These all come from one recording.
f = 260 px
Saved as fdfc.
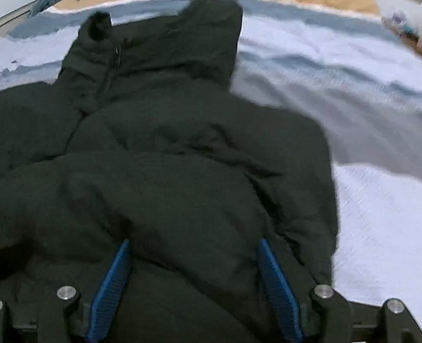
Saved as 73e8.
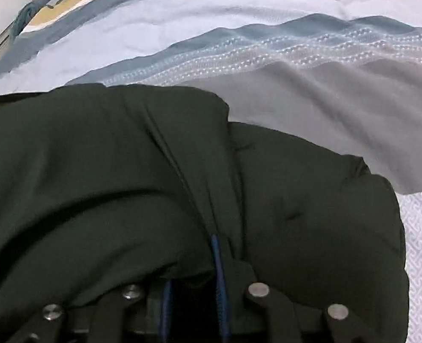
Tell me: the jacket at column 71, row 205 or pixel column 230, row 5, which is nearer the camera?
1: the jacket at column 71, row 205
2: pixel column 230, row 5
1
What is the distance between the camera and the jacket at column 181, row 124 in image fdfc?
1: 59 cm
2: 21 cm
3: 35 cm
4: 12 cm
2
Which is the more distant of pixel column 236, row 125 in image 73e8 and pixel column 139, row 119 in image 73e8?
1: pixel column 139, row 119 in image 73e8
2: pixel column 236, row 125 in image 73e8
2
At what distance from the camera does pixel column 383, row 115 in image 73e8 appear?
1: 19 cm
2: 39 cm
1
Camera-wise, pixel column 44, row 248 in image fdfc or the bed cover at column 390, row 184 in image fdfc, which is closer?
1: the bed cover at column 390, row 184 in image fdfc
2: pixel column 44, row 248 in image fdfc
2
